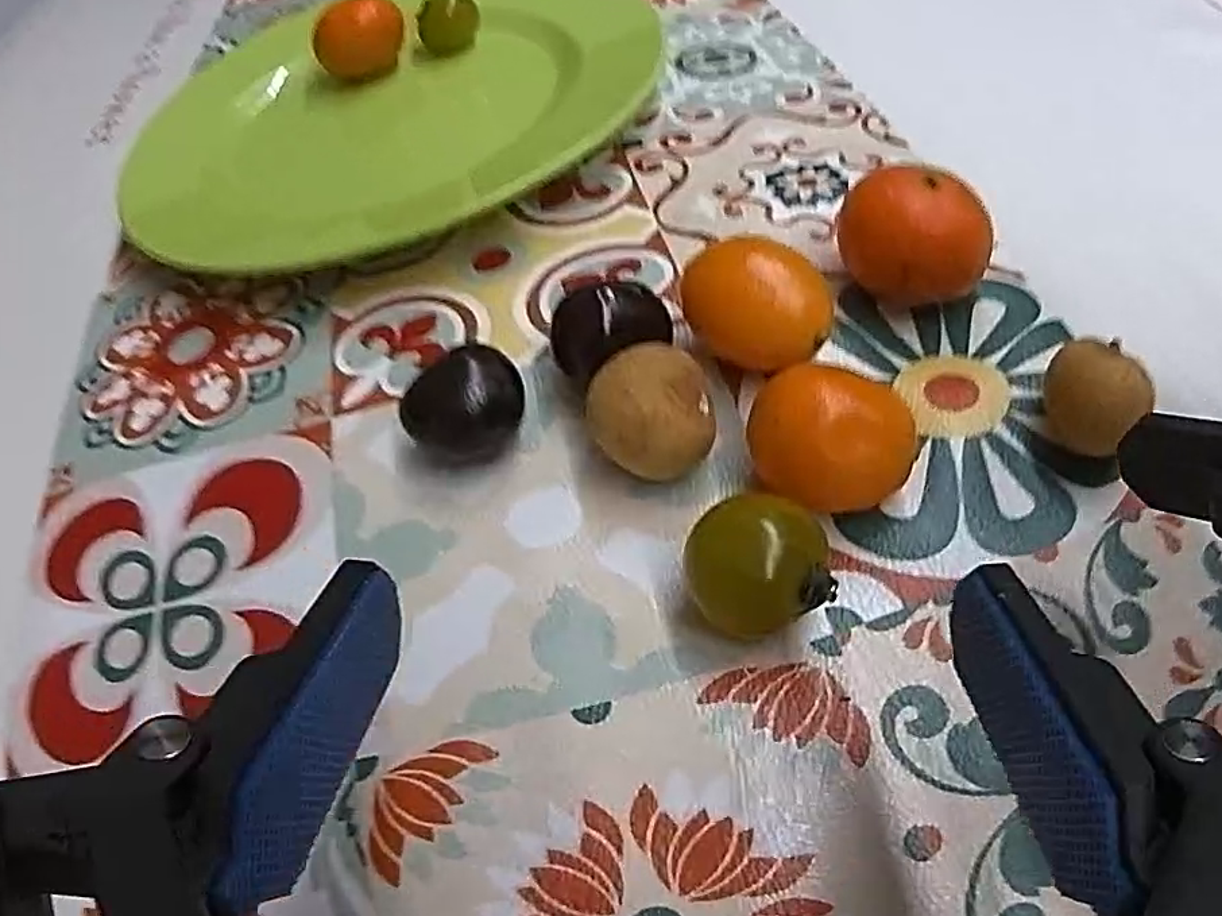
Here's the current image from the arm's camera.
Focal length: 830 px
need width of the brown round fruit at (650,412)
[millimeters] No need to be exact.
26mm
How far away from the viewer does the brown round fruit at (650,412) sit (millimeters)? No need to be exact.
168mm
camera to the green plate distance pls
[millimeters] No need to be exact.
281mm
